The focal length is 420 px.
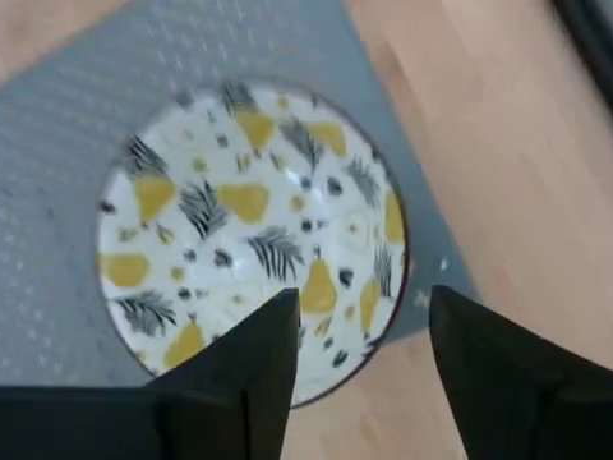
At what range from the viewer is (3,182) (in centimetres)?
24.3

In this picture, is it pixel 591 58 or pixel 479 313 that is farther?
pixel 591 58

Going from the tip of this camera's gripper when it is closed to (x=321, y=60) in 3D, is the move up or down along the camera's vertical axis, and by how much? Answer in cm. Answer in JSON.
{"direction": "up", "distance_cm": 10.2}

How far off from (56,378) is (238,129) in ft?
0.593

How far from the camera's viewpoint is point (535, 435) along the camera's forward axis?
59 mm

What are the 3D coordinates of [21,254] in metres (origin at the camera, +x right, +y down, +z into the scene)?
(-0.163, 0.014, 0.240)

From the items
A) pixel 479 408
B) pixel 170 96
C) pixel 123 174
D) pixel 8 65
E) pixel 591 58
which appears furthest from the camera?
pixel 8 65

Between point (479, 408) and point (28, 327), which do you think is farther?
point (28, 327)

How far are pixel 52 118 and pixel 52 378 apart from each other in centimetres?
14.6

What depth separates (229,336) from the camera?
0.250ft

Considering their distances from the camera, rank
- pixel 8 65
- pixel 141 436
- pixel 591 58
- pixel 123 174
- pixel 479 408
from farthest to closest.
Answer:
pixel 8 65 → pixel 591 58 → pixel 123 174 → pixel 479 408 → pixel 141 436

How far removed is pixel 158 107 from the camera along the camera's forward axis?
0.223 m

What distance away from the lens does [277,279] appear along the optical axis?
17.6cm

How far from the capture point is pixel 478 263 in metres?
0.310

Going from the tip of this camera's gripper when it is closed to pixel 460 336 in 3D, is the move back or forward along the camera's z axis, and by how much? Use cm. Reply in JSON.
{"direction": "back", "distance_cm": 2.5}

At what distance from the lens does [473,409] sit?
0.079 meters

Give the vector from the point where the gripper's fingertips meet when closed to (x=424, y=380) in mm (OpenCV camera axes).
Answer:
(77, 96, 206)

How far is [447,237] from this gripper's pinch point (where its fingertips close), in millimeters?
93

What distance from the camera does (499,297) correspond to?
30.5 centimetres

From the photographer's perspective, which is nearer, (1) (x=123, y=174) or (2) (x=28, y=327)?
(1) (x=123, y=174)

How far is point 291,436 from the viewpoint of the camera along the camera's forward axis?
0.336 meters

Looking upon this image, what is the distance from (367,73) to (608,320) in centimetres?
25.1

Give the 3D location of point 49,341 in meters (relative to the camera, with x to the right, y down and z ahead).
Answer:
(-0.145, 0.063, 0.235)

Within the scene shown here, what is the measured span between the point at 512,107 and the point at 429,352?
19.7 cm

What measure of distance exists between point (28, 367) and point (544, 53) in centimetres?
40.4

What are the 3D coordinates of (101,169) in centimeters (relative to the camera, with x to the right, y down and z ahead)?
(-11.2, -3.3, 22.9)

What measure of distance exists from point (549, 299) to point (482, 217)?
0.077m
